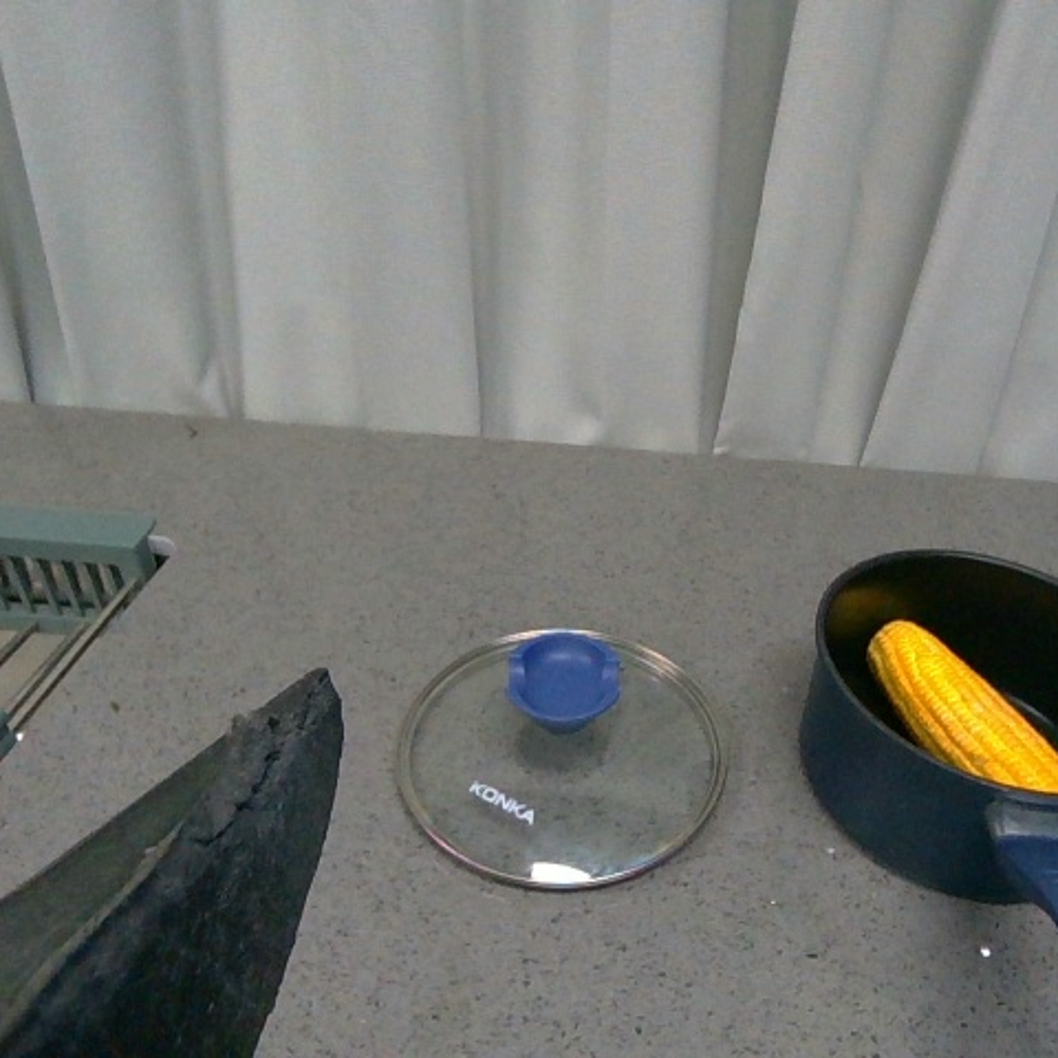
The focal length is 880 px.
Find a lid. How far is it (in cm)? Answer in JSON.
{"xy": [560, 759], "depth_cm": 45.5}
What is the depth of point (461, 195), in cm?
63.9
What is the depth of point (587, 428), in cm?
74.3
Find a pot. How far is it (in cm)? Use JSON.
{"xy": [970, 838], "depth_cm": 37.5}
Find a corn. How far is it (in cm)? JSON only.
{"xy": [946, 704], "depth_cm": 42.3}
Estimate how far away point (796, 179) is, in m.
0.60
